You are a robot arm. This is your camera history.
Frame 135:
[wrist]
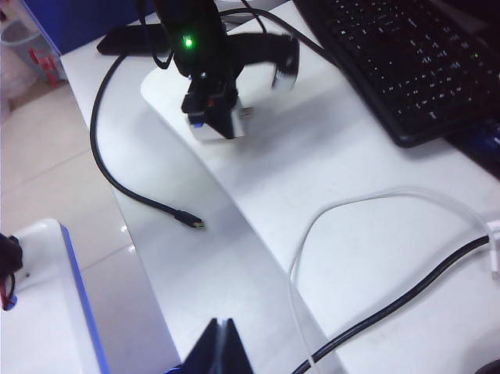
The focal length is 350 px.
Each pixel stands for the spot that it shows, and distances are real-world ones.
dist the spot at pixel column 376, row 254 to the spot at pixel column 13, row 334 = 0.422 metres
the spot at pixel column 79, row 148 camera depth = 1.787 metres
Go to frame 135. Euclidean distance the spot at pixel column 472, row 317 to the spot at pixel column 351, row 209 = 0.143 metres
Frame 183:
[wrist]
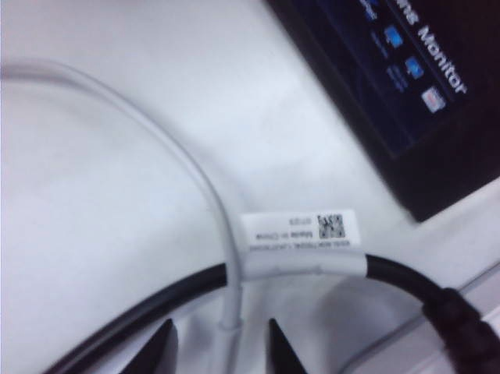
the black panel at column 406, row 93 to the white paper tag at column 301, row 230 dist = 0.082 metres
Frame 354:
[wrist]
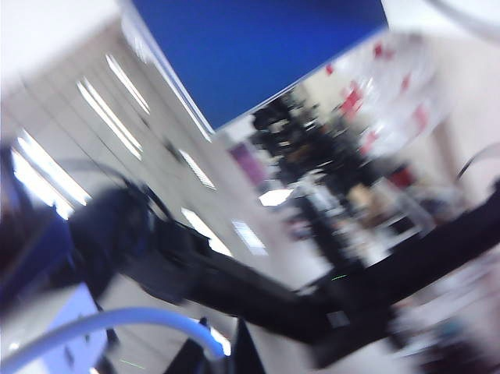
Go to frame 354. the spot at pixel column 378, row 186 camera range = 2.882 metres
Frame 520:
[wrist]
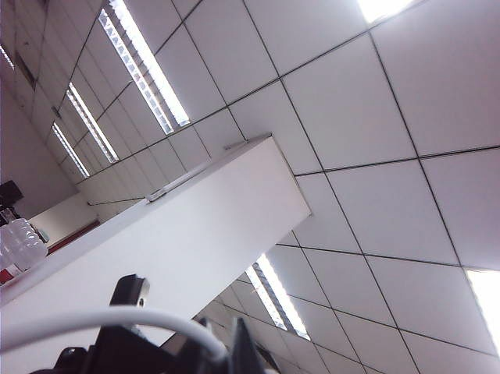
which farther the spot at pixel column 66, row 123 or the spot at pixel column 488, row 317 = the spot at pixel column 66, row 123
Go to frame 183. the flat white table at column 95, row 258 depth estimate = 0.114 metres
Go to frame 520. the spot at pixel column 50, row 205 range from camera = 5.477 metres
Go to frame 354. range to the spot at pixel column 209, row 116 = 0.778 metres
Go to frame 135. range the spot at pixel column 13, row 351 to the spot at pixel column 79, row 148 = 1.553 metres
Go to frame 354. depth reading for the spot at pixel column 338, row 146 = 3.435 metres
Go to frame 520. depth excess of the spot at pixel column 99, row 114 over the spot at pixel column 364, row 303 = 1.558 metres
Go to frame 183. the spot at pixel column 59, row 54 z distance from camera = 0.123 metres
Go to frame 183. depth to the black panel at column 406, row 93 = 0.147 metres
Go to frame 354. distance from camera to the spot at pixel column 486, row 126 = 1.723 metres
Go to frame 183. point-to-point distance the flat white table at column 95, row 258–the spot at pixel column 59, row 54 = 0.071 metres
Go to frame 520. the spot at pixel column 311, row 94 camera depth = 1.731 metres
